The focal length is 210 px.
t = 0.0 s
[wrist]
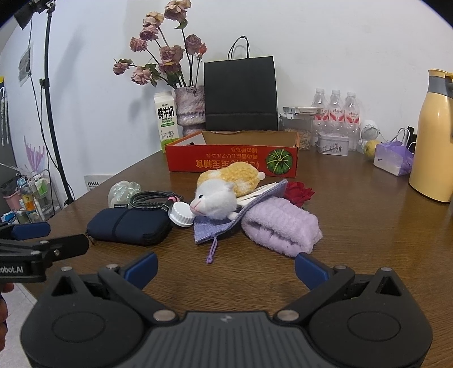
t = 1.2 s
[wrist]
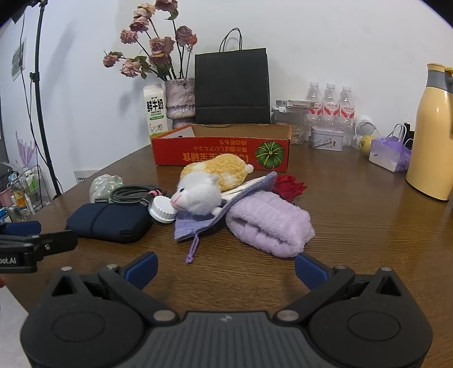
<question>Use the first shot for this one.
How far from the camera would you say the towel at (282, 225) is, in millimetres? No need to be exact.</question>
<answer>232 mm</answer>
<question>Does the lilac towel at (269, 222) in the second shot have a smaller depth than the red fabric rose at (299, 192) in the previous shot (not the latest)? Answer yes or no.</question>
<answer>yes</answer>
